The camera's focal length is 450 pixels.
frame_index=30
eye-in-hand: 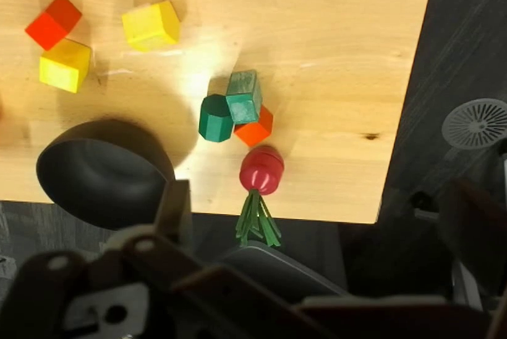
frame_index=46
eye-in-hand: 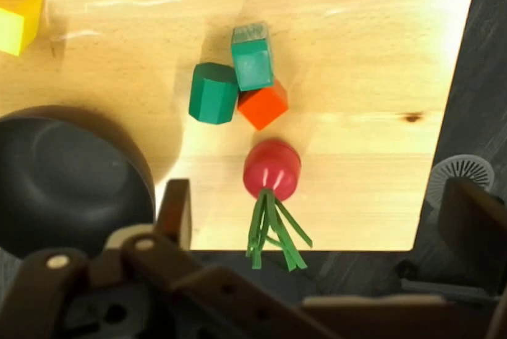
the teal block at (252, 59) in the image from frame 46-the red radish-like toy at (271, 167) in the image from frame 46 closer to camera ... The teal block.
